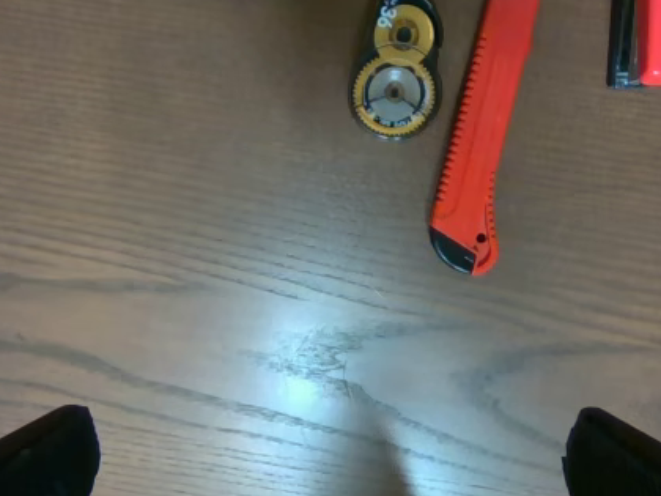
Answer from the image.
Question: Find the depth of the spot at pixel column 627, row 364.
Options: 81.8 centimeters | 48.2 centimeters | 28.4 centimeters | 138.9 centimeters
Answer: 28.4 centimeters

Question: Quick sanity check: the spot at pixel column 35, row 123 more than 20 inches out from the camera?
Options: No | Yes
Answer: No

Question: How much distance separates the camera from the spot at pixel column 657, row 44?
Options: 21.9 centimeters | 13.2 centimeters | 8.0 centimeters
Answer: 21.9 centimeters

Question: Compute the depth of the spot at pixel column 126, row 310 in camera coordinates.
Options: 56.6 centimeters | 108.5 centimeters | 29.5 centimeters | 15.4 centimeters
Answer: 29.5 centimeters

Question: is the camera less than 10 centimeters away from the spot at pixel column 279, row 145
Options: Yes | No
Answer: No

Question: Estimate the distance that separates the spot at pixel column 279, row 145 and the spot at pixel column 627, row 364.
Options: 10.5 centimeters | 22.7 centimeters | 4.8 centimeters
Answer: 22.7 centimeters

